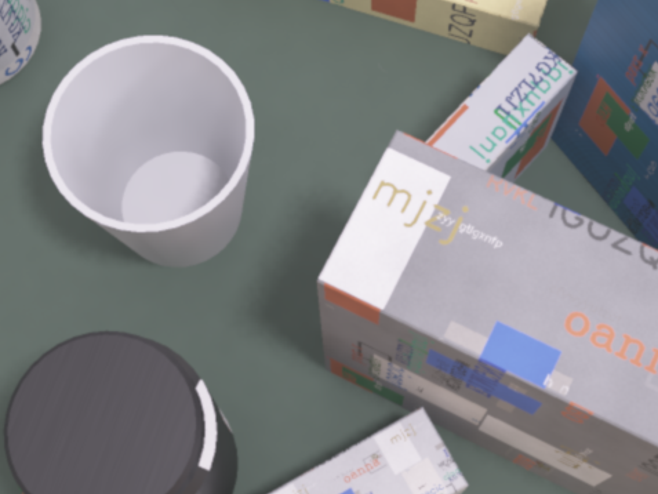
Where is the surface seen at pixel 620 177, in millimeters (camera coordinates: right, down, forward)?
(132, -31, 549)

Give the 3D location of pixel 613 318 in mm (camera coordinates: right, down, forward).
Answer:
(96, 24, 409)

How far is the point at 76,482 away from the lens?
430 millimetres

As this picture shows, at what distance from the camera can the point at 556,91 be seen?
508 mm

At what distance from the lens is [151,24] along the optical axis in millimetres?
614

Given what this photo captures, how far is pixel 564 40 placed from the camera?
0.608 m

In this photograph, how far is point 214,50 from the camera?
609mm

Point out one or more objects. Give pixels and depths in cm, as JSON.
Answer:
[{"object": "box", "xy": [624, 371], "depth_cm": 40.4}, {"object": "jar", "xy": [120, 443], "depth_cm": 43.4}, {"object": "cup", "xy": [153, 146], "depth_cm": 58.0}]

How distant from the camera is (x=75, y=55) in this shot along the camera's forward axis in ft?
2.001

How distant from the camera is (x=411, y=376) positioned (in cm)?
48.1

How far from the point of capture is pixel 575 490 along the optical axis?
533 millimetres
